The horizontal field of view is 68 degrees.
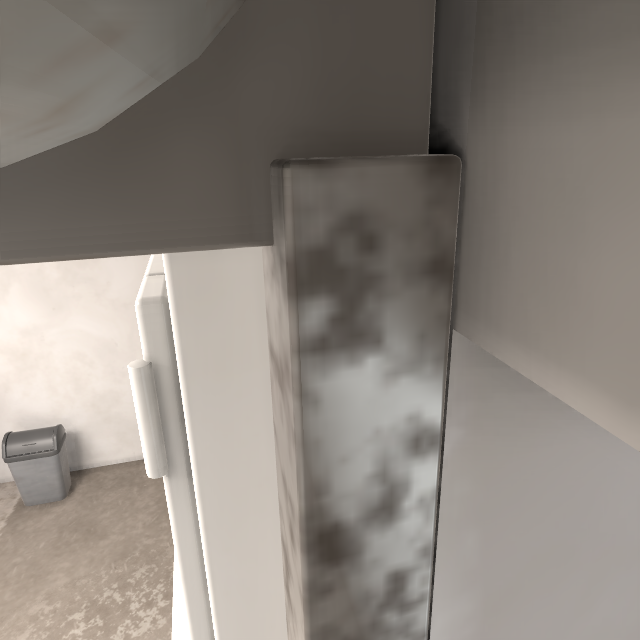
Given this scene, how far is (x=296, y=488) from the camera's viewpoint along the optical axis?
12.2 centimetres

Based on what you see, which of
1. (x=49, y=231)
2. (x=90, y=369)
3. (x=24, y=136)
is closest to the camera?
(x=24, y=136)

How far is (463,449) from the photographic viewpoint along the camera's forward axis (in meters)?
0.129

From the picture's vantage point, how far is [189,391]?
26.4cm

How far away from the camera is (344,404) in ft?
0.376

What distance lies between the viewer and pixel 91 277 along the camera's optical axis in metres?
3.052

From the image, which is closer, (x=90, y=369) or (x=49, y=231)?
(x=49, y=231)

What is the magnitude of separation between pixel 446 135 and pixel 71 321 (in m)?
3.421

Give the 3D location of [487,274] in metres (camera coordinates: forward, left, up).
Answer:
(0.099, -0.035, 0.009)

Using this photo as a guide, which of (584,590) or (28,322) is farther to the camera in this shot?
(28,322)

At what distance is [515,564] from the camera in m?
0.150

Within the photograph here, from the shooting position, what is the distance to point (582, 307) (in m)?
0.075

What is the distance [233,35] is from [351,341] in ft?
0.227

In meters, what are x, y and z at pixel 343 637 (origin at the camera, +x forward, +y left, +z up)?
(0.141, -0.007, -0.094)

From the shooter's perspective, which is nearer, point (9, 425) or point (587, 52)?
point (587, 52)

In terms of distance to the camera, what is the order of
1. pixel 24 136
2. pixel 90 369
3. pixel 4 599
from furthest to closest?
pixel 90 369 → pixel 4 599 → pixel 24 136

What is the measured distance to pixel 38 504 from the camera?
3.115m

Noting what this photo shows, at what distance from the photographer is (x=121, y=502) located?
311.7cm

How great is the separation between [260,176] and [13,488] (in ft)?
13.050

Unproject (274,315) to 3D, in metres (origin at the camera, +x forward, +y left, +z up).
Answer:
(0.126, 0.012, 0.001)

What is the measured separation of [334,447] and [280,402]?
0.075ft

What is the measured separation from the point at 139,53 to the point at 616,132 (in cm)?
6.6

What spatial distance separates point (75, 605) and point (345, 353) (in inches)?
117.48
